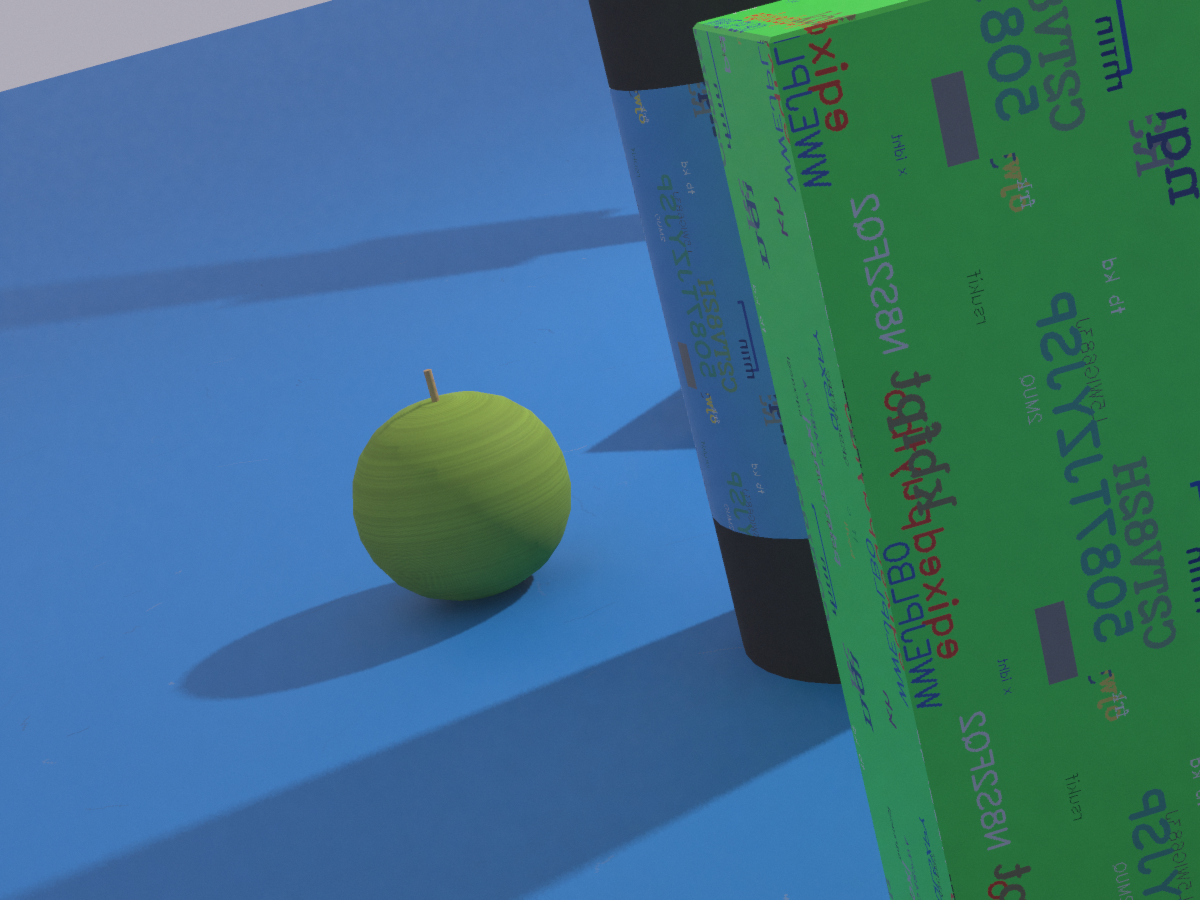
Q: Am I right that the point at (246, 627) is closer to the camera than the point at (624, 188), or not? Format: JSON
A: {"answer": true}
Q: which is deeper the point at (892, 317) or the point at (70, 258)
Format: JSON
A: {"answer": "point at (70, 258)"}
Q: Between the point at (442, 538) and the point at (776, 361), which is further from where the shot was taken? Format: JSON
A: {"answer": "point at (442, 538)"}
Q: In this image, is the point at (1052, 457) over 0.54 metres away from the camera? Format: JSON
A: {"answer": false}
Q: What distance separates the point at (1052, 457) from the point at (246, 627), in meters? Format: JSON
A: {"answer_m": 0.395}
